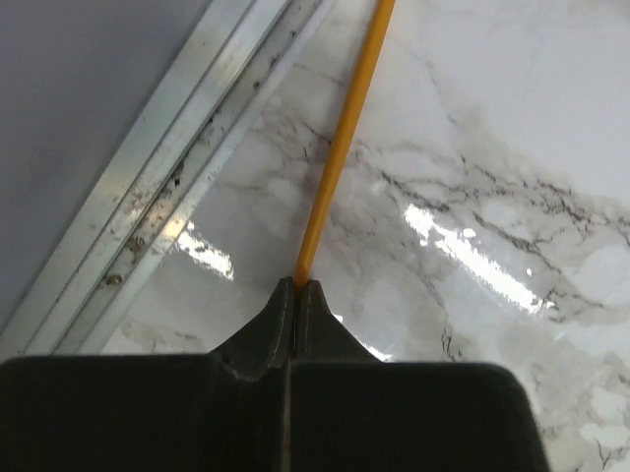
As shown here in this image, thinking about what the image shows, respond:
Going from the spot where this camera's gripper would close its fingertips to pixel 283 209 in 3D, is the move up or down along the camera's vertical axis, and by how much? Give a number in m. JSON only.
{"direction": "up", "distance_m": 0.030}

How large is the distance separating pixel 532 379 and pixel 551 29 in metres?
0.144

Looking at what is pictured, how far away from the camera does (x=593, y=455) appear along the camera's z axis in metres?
0.192

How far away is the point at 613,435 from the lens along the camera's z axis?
18.9 centimetres

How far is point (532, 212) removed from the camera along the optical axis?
150 mm

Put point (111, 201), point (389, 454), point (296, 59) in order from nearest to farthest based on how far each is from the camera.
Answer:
point (389, 454), point (296, 59), point (111, 201)

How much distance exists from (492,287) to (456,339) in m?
0.027

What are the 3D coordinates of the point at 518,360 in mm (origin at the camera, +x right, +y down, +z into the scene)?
(90, 54, 171)

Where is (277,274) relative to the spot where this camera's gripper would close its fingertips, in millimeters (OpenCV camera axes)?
(-9, -5, 1)

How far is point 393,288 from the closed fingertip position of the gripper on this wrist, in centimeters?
3.7

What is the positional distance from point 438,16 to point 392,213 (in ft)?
0.223

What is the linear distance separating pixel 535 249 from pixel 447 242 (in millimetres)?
37

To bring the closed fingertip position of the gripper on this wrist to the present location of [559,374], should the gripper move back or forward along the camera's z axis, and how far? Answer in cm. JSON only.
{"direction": "forward", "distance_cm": 2.6}

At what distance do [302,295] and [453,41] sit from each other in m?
0.099

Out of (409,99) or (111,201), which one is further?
(111,201)

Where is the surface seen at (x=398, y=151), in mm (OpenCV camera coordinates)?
(29, -32, 139)

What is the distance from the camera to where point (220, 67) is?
0.457 feet

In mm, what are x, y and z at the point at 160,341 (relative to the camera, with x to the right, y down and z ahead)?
(-64, 41, 156)

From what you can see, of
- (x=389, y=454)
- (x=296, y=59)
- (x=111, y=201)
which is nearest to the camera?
(x=389, y=454)

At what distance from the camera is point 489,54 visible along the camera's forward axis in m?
0.131

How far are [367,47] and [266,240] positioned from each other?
0.076 metres

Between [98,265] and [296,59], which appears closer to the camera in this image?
[296,59]

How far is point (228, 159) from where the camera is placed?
136 mm

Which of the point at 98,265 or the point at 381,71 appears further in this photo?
the point at 98,265

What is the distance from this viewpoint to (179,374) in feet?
0.107

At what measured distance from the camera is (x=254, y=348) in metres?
0.082

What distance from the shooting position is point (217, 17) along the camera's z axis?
0.438 feet
